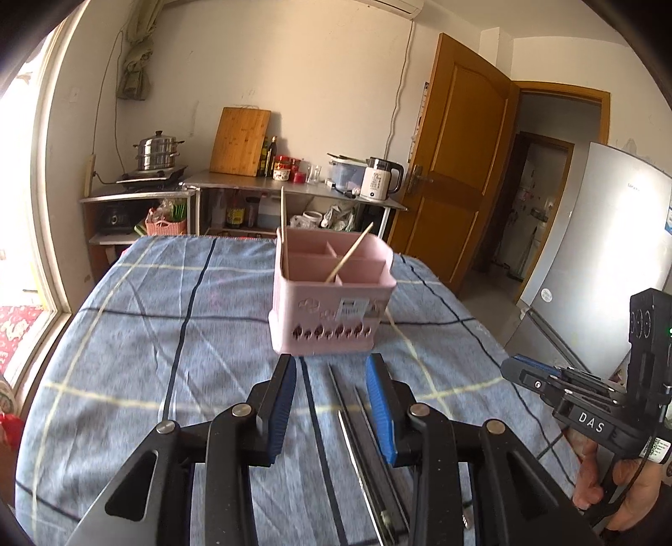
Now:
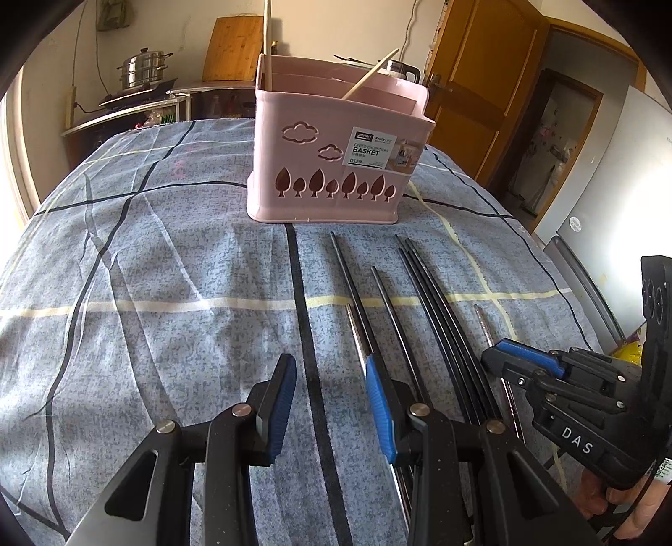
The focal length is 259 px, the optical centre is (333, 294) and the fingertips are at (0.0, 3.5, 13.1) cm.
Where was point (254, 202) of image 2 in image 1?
[278, 341]
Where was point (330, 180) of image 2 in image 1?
[327, 329]
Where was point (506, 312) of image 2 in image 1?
[447, 405]
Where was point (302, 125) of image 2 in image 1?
[309, 299]
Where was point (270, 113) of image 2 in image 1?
[290, 294]
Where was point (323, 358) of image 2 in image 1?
[326, 439]
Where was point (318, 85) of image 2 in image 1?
[318, 263]
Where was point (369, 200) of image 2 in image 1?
[353, 337]
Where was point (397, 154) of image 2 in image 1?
[370, 309]
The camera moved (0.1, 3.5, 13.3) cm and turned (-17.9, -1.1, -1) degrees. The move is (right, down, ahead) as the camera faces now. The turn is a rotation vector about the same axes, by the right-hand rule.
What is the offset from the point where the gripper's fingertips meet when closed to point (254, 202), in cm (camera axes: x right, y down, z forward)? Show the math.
Match in image 1: (278, 341)
Lens distortion: too large to triangulate
Estimated depth: about 20.7 cm
Right of the camera: about -6.8 cm
Down from the camera: about -8.0 cm
From the fingertips = (right, down, depth) - fingertips = (-6.8, -8.0, 20.7) - (0.0, 3.5, 13.1) = (-6.8, -11.5, 7.6) cm
Between the fingers? no
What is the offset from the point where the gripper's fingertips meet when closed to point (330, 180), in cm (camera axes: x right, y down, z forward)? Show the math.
Match in image 1: (327, 329)
Lens distortion: too large to triangulate
Estimated depth: about 19.8 cm
Right of the camera: about -0.2 cm
Down from the camera: about -9.3 cm
From the fingertips = (right, down, depth) - fingertips = (-0.2, -9.3, 19.8) - (0.0, 3.5, 13.1) = (-0.2, -12.8, 6.7) cm
Between the fingers? no
